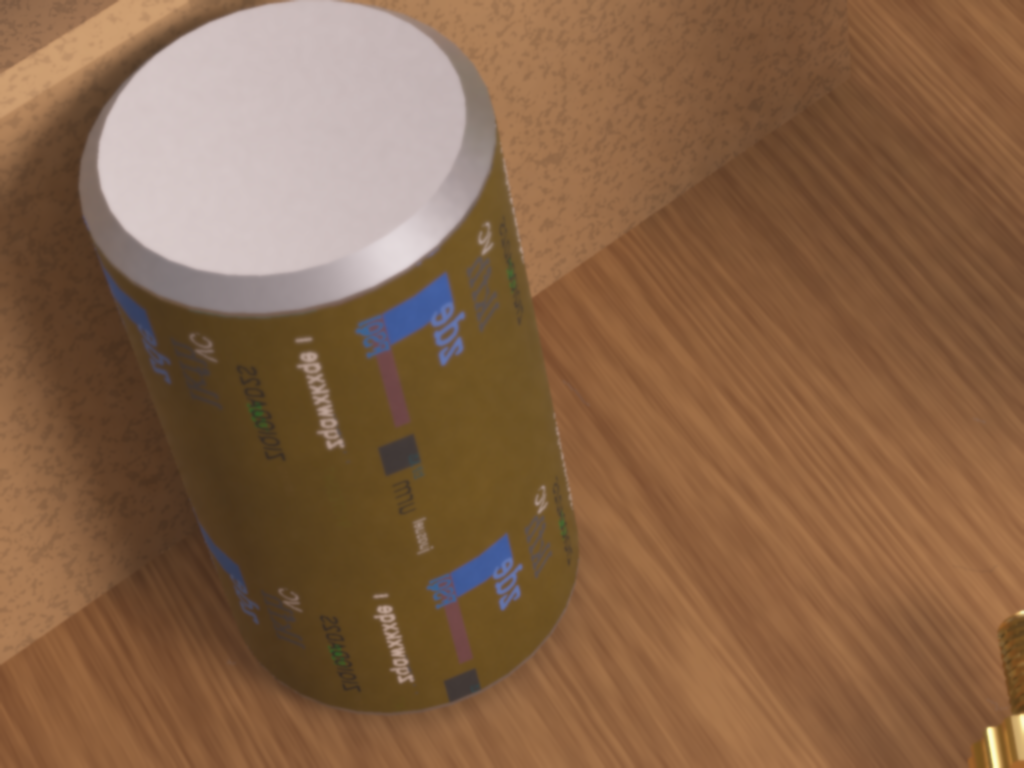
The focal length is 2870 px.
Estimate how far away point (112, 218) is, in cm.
43.8
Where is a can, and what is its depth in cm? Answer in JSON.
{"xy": [341, 347], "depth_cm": 43.5}
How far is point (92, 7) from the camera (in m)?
0.643
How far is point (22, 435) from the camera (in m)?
0.505
